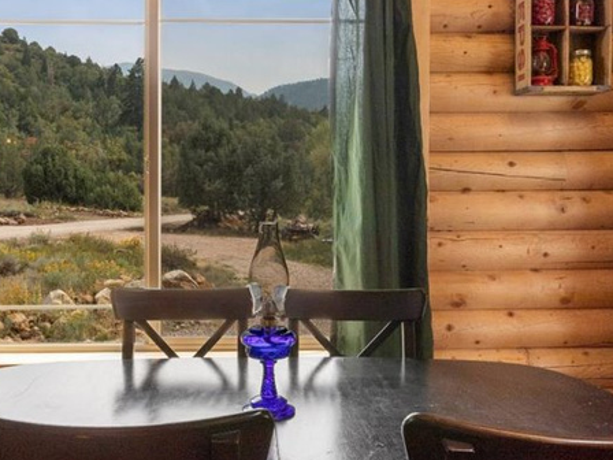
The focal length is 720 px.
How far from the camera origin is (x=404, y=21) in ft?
9.46

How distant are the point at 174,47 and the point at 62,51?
49cm

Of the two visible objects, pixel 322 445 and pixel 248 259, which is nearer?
pixel 322 445

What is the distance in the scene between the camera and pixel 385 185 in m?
2.84

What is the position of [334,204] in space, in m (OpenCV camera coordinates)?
(0.11, -0.10, 2.89)

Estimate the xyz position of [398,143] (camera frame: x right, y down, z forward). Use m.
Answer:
(0.36, -0.34, 2.89)

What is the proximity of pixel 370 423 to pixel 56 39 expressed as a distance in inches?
92.0

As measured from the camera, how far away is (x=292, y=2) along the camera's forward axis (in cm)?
318

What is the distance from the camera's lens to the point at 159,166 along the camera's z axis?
3.09 m

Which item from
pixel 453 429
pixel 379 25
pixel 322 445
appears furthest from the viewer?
pixel 379 25

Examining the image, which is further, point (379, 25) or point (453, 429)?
point (379, 25)

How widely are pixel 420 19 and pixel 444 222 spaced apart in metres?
0.84

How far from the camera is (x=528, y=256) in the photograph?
124 inches

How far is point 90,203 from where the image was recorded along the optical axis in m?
3.10

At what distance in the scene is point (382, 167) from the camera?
112 inches

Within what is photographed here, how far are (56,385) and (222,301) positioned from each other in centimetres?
58

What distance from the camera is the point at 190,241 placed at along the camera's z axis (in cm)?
316

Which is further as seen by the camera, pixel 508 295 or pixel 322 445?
pixel 508 295

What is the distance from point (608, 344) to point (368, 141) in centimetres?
139

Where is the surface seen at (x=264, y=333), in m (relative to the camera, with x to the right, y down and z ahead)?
(-0.10, 0.23, 1.59)

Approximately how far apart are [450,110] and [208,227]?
3.79ft

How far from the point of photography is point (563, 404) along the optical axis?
66.2 inches

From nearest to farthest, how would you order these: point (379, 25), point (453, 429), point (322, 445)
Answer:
1. point (453, 429)
2. point (322, 445)
3. point (379, 25)
